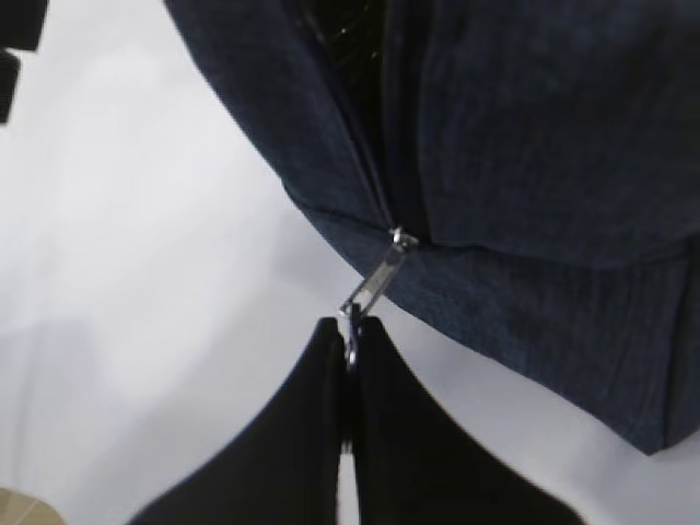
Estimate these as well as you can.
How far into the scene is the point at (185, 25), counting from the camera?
3.8 in
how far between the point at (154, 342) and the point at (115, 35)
11.5 in
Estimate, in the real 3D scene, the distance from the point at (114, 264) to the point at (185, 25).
9.1 in
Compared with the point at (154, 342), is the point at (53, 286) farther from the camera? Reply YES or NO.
YES
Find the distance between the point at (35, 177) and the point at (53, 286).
4.1 in
